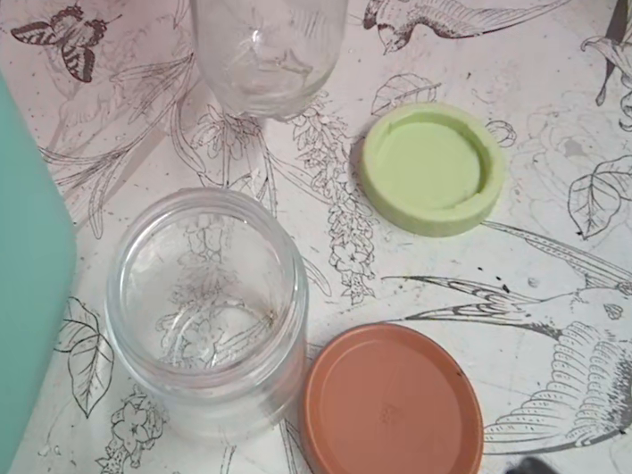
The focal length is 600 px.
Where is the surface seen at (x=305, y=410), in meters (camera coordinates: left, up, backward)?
(0.009, -0.076, -0.308)

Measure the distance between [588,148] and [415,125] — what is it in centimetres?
10.0

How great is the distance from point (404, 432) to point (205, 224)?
0.420ft

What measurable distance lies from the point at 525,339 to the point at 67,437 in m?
0.239

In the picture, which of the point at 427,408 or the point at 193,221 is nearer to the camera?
the point at 193,221

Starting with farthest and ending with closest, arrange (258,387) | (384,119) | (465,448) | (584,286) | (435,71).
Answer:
(435,71) > (384,119) > (584,286) > (465,448) > (258,387)

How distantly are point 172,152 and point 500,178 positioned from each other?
198mm

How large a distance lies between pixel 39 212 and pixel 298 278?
5.01 inches

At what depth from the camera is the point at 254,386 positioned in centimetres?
23.2

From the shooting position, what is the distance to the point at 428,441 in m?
0.300

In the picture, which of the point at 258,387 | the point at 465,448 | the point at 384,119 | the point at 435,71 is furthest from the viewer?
the point at 435,71

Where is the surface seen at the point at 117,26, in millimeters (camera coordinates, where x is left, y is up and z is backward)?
(154, 152, -430)

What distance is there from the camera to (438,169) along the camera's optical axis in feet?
1.231

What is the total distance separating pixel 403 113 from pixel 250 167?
10.1 cm

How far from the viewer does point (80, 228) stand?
35.8cm

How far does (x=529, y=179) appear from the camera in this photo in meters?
0.381

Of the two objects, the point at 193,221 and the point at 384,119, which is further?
the point at 384,119

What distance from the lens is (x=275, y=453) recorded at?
0.310 meters

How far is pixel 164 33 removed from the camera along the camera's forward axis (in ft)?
1.405

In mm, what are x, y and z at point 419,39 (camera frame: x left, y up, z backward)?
(-69, 131, -428)

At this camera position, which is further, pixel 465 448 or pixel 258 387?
pixel 465 448

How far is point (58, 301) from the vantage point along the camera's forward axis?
0.307 meters

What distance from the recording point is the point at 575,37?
1.410 feet
